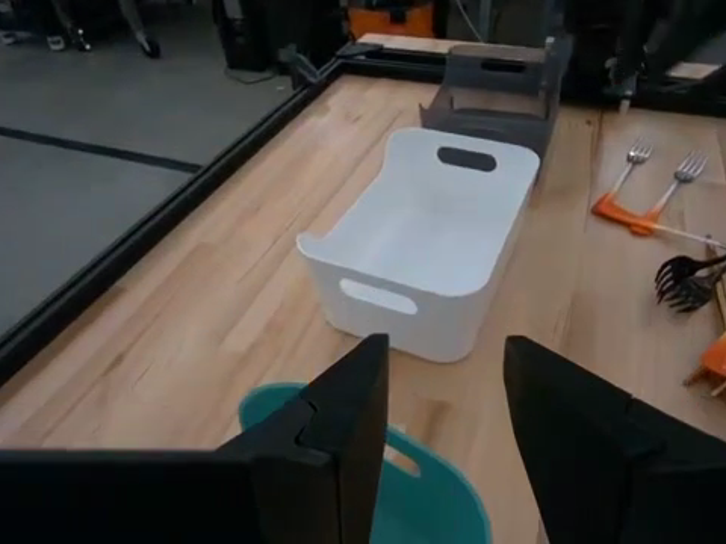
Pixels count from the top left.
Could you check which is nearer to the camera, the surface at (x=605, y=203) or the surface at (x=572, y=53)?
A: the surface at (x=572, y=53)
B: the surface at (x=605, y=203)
B
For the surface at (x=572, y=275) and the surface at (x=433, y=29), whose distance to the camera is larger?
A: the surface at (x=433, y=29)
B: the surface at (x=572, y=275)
A
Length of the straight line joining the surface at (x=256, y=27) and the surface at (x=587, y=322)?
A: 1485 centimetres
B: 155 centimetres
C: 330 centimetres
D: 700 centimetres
C
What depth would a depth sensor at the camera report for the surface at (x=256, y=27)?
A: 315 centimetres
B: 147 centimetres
A
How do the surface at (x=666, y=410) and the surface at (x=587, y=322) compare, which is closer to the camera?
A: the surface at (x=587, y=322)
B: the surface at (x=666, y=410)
B
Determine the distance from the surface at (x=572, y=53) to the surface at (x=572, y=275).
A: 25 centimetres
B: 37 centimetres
B
